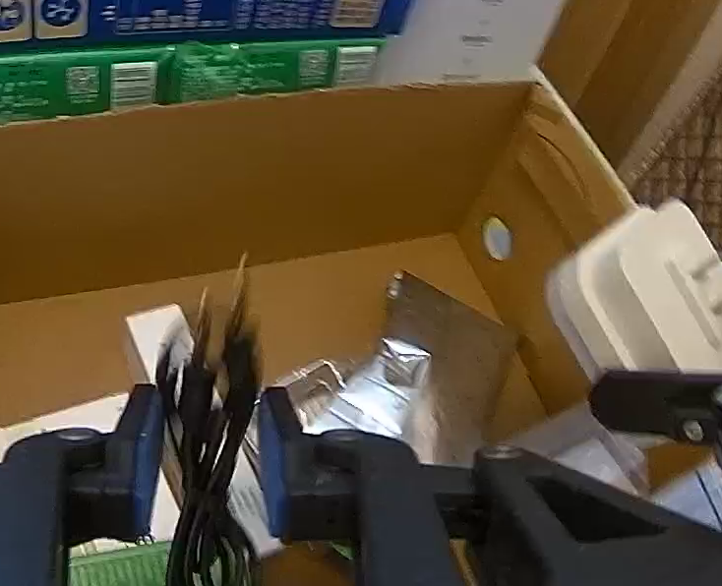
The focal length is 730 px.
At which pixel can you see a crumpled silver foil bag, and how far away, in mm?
[416, 374], 325 mm

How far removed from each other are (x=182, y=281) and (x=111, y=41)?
0.135 meters

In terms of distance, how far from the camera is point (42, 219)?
0.306 metres

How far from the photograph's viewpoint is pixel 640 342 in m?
0.146

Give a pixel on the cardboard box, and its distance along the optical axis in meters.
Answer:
[131, 177], 0.310 meters

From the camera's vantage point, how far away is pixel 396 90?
33.5 centimetres

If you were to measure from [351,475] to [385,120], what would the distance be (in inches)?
10.64

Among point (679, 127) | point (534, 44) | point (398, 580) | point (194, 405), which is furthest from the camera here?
point (679, 127)

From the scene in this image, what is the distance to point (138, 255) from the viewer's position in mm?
361

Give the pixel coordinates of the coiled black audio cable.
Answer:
(210, 433)

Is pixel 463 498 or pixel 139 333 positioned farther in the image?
pixel 139 333

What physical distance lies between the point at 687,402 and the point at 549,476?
62 mm

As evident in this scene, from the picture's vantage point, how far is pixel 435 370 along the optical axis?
33.8 centimetres

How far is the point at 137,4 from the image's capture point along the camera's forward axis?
0.332 m

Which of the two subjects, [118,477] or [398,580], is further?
[118,477]

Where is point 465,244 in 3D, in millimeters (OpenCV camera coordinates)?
(67, -30, 463)

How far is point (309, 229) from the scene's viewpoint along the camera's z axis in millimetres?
402

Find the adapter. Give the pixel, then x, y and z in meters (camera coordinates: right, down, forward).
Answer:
[652, 300], at (0.060, 0.003, 0.143)

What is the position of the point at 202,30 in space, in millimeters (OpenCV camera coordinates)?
(-81, -137, 361)

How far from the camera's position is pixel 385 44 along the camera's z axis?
419 mm

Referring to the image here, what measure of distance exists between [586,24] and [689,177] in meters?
0.262
